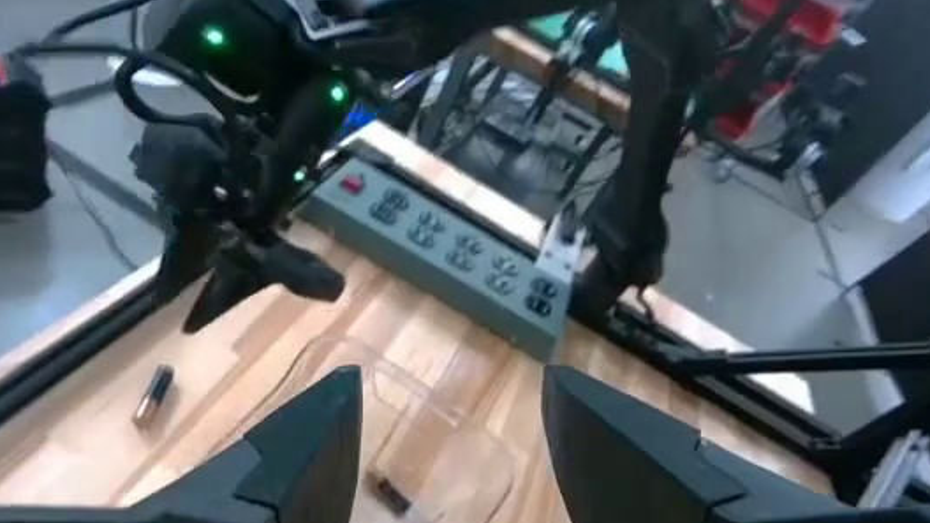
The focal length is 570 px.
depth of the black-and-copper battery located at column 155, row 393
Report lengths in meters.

0.431 m

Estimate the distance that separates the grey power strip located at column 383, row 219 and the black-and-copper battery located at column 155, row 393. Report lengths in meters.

0.317 m

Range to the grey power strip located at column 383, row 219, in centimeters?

65.1 cm

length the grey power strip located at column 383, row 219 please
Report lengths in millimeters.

316 mm

